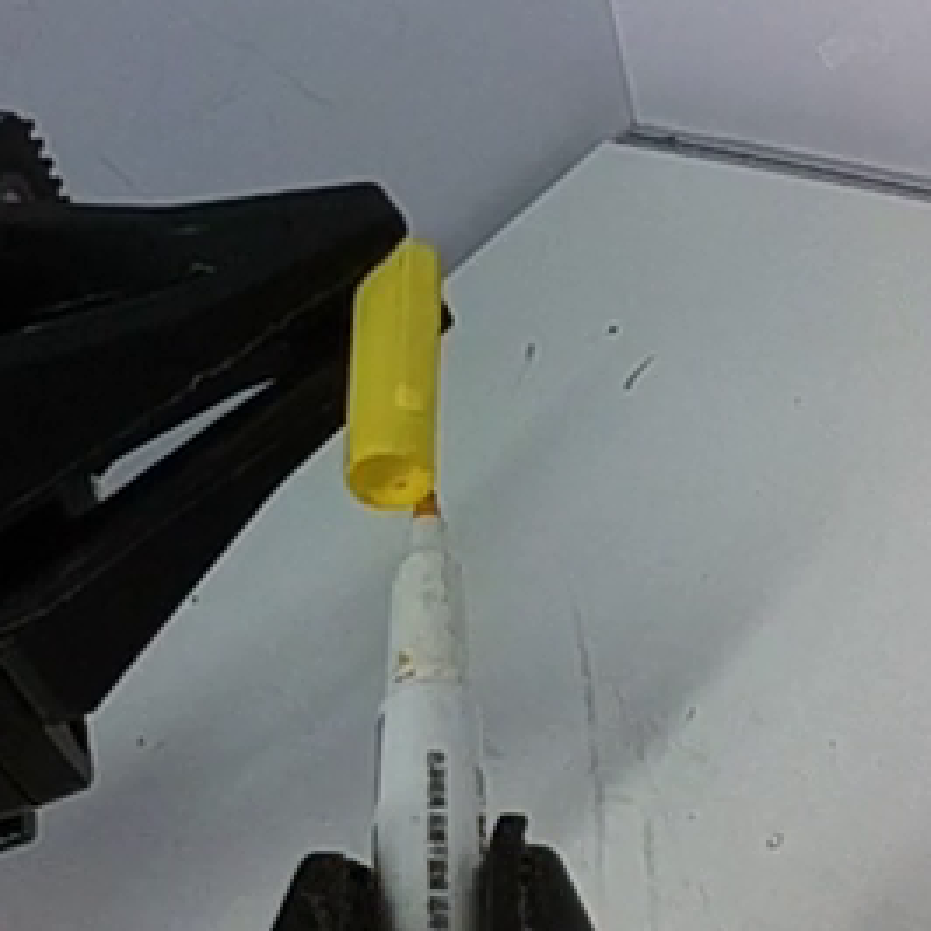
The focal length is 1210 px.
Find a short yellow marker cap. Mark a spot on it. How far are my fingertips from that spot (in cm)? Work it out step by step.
Where the fingertips would meet: pixel (447, 899), depth: about 9.4 cm
Short yellow marker cap: pixel (397, 302), depth: about 15.5 cm
Forward = object depth - fingertip depth = 15.5 - 9.4 = 6.1 cm
Right of the fingertips: about -0.5 cm
Down from the fingertips: about -5.0 cm
Straight-line distance = sqrt(forward^2 + right^2 + down^2) = sqrt(6.1^2 + (-0.5)^2 + (-5.0)^2) = 7.9 cm
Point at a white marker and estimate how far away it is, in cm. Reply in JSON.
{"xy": [428, 838], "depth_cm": 9.0}
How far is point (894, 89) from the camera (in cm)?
66.1
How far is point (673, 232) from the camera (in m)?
0.68
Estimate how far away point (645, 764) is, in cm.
40.2
